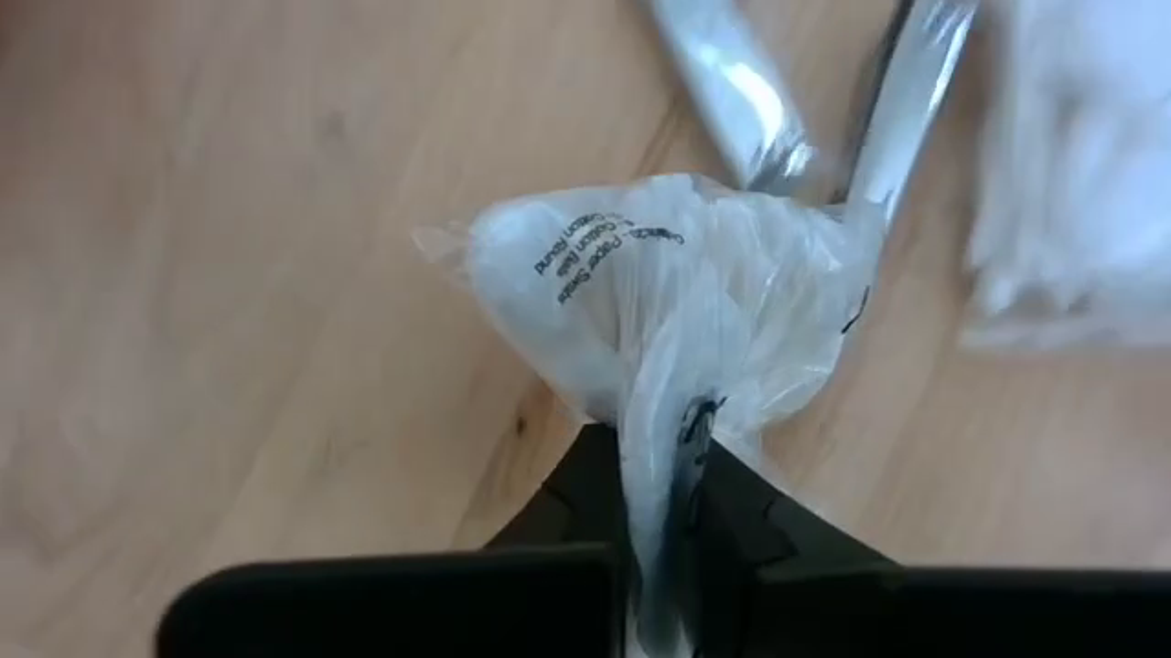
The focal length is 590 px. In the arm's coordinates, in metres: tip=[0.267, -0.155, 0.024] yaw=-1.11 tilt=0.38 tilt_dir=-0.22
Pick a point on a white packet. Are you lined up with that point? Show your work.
White packet: pixel (668, 289)
Going straight down, the gripper lands at: (605, 410)
Error right in the picture ≈ -0.001 m
Error up in the picture ≈ 0.027 m
Picture right, in the arm's axes = (cos(yaw), sin(yaw)) = (cos(-1.11), sin(-1.11)) = (0.445, -0.896)
Picture up, in the arm's axes = (-sin(yaw), cos(yaw)) = (0.896, 0.445)
Move = error right * picture right + error up * picture up = -0.001 * (0.445, -0.896) + 0.027 * (0.896, 0.445) = (0.024, 0.013) m
Target = tip + move = (0.267, -0.155) + (0.024, 0.013) = (0.291, -0.142) m
Distance to move = sqrt(0.024^2 + 0.013^2) = 0.027 m
Lined up (within 0.02 m)? 0.027 >= 0.02, so no
